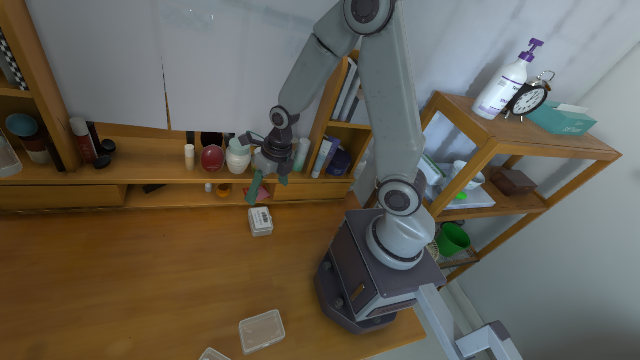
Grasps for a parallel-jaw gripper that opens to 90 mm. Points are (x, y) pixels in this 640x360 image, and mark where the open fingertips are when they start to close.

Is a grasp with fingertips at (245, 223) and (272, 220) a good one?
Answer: Yes

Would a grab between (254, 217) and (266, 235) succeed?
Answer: No

